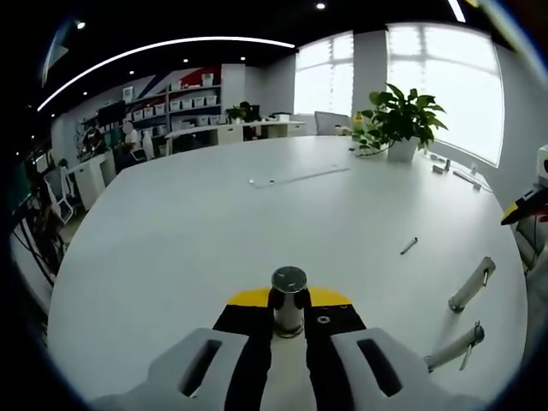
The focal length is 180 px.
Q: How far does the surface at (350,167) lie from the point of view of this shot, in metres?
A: 0.508
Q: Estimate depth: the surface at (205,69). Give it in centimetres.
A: 369.3
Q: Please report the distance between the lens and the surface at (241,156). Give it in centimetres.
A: 59.5
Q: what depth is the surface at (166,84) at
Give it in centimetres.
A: 330.2
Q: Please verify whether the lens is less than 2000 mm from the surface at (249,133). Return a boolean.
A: false
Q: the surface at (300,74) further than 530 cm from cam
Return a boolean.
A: false
